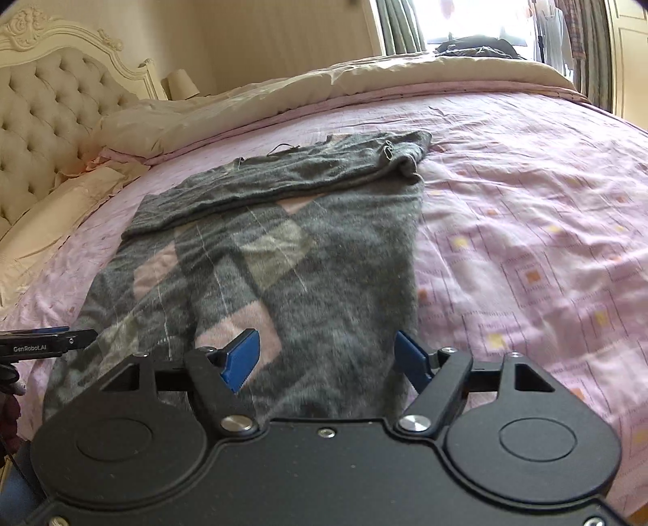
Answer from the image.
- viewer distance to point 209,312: 207 mm
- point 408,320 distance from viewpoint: 165 mm
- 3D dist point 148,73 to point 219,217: 1802 mm
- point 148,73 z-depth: 1339 mm
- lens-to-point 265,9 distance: 1691 mm
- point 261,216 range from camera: 301 mm
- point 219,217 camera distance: 328 mm
